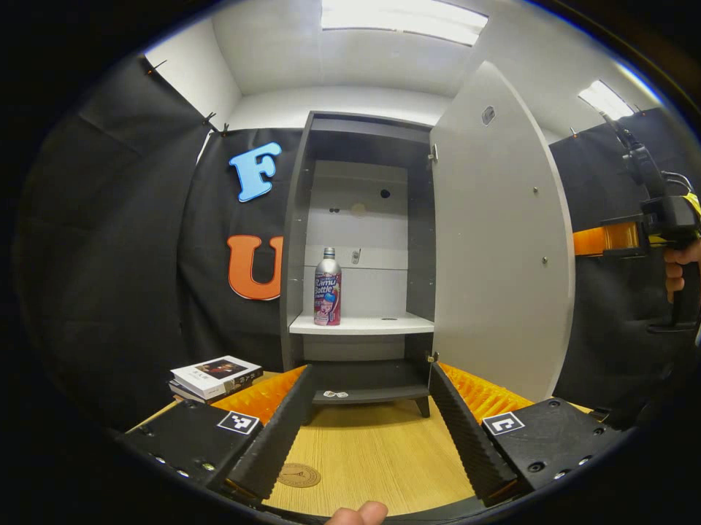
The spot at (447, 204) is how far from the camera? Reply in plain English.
Maybe 19.0 in.
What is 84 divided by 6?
14
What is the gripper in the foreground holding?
Nothing
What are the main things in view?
Open cabinet, bottle, books, letters F and U, round coaster-like disc, gripper
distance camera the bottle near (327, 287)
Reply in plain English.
The depth is 20.3 in.
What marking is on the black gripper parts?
Each one has a square black-and-white fiducial-style marker on it.
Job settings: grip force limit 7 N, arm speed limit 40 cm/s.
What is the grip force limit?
The grip force limit is 7 N.
